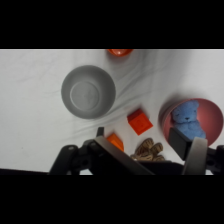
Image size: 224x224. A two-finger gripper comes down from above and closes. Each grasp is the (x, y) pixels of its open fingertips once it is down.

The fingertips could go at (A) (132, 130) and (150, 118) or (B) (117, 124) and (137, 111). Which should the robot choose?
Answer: A

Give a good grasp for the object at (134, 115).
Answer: [[129, 127], [148, 114]]

